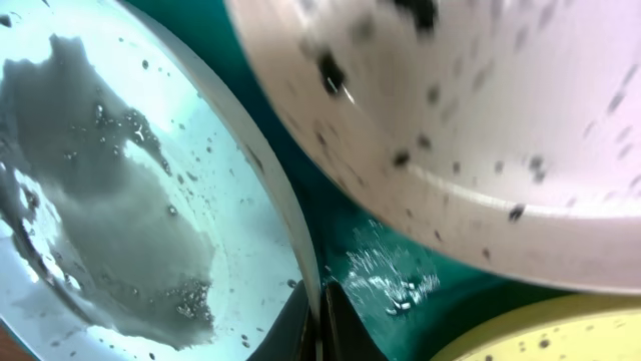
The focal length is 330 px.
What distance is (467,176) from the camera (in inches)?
4.12

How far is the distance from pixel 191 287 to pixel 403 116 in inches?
3.85

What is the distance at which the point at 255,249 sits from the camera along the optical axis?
0.348ft

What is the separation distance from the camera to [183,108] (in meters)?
0.098

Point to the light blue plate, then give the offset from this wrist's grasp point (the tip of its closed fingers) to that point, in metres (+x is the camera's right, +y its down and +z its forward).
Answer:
(130, 181), offset (-0.066, -0.034, 0.020)

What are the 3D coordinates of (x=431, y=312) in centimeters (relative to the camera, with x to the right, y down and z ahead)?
(4.3, 5.1, 12.3)

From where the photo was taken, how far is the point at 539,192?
0.098m

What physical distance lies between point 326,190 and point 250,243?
3.3 centimetres

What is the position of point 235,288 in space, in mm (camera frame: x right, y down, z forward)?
(-29, 39, 115)

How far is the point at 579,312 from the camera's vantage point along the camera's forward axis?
10.0 centimetres

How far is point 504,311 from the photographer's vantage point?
0.115 m

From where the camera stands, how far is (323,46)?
103mm

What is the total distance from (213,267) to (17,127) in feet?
0.303

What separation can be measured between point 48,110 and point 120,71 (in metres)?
0.038

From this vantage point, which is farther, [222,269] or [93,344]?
[93,344]

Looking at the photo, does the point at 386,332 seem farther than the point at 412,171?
Yes

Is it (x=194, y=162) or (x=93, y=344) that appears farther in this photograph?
(x=93, y=344)

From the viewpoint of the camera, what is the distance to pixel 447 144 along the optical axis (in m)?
0.103
